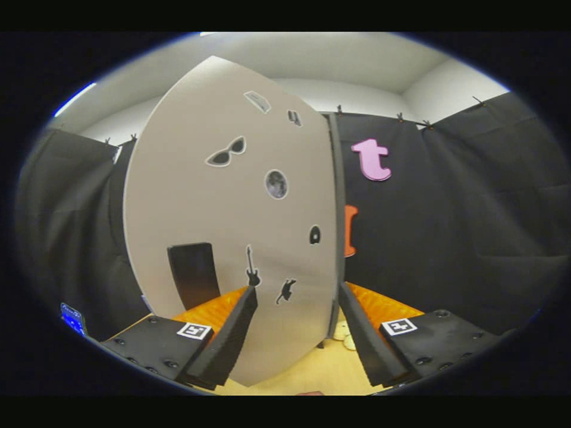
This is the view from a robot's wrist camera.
depth from camera for pixel (436, 185) Answer: roughly 87.9 cm
depth from camera for pixel (329, 81) Answer: roughly 154.9 cm
depth from camera for pixel (376, 174) Answer: roughly 90.7 cm
depth from camera for pixel (435, 246) Answer: roughly 84.0 cm
depth from camera for pixel (367, 233) Answer: roughly 89.6 cm
depth from camera for pixel (376, 128) Answer: roughly 93.7 cm
does pixel (454, 221) exceed 200 cm in distance from the camera
(Y/N) Answer: N
dist pixel (376, 174) to pixel (454, 221)? Answer: roughly 55.8 cm
